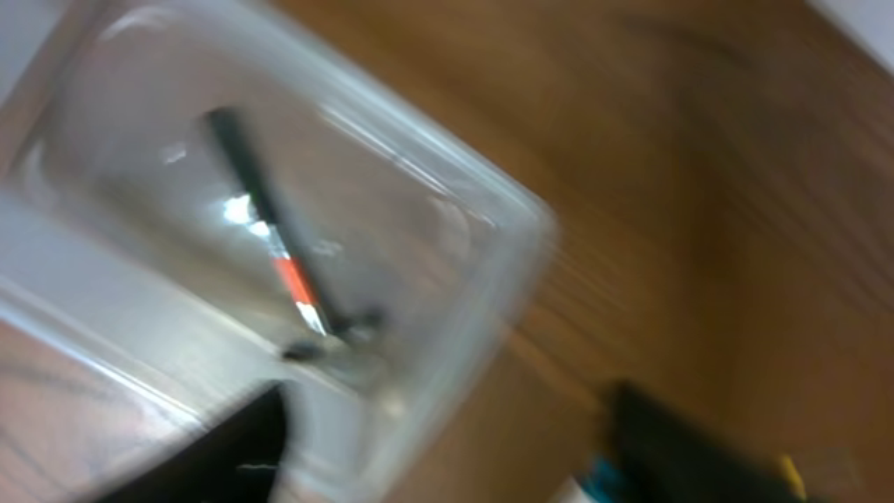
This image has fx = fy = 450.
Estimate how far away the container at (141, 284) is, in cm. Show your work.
True size ≈ 26.5 cm
Edges: (157, 395), (343, 59)
Size in the image = √((343 - 157)² + (395 - 59)²) = 384 px
Distance from the camera = focal length × true size / size in the image = 450 × 26.5 / 384 = 31.1 cm
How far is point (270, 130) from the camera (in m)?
0.307
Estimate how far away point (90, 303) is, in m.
0.304
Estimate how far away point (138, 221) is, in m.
0.304
